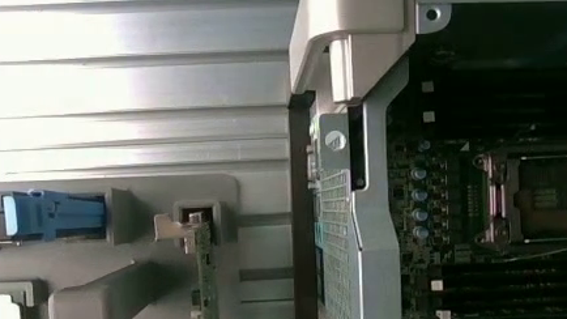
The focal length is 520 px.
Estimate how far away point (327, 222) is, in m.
0.305
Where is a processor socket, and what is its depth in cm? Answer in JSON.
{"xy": [544, 188], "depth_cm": 36.2}
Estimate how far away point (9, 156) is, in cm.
37.3
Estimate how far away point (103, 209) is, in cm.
33.2
